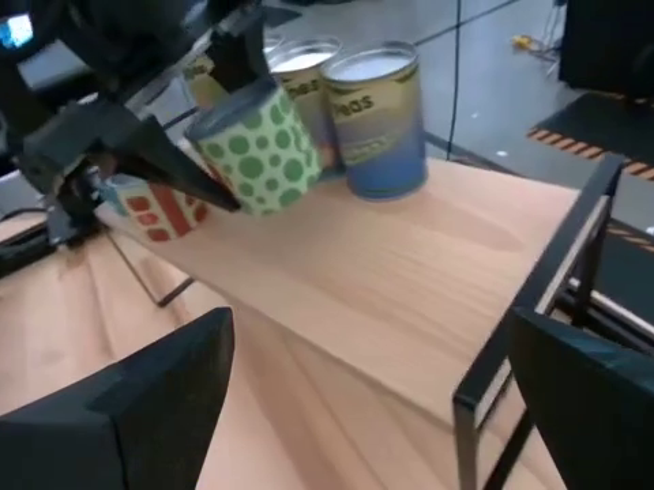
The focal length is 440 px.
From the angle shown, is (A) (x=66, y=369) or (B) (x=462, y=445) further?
(A) (x=66, y=369)

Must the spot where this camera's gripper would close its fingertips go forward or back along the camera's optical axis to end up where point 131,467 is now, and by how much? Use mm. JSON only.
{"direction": "back", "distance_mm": 47}

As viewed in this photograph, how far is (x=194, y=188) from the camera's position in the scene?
0.263m

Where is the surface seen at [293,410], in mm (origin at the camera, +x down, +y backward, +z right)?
(147, -392, -30)

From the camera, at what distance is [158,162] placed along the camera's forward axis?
9.65 inches

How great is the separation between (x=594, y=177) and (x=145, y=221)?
0.329 meters

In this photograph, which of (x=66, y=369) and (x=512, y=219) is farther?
(x=66, y=369)

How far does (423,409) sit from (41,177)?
22.4 centimetres

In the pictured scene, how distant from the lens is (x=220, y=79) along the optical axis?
1.006 ft

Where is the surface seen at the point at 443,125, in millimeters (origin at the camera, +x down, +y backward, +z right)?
(-648, -2390, 634)

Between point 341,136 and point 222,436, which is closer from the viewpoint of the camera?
point 341,136

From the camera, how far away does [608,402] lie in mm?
73

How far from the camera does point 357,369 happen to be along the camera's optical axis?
24.2 cm

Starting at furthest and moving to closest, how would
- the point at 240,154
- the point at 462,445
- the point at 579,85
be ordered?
1. the point at 579,85
2. the point at 240,154
3. the point at 462,445

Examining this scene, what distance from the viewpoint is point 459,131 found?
2.322m

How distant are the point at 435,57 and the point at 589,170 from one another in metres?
1.641

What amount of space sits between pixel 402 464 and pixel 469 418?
0.586 feet

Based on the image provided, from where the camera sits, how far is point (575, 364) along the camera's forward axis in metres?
0.081

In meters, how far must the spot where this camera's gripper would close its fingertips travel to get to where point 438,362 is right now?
0.139

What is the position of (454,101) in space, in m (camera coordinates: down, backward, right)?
(-0.836, -2.556, 0.742)

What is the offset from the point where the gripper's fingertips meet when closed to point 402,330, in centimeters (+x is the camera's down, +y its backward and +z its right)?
(3.0, -14.4, 3.1)

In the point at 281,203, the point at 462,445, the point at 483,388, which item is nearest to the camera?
the point at 483,388

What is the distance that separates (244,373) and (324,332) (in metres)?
0.201

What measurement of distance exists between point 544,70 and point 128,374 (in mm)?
3059

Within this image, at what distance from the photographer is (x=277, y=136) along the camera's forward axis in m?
0.253

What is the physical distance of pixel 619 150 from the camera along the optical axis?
189.1 cm

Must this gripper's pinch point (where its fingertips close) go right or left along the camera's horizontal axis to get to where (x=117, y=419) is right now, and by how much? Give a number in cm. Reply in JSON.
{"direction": "left", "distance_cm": 4.0}
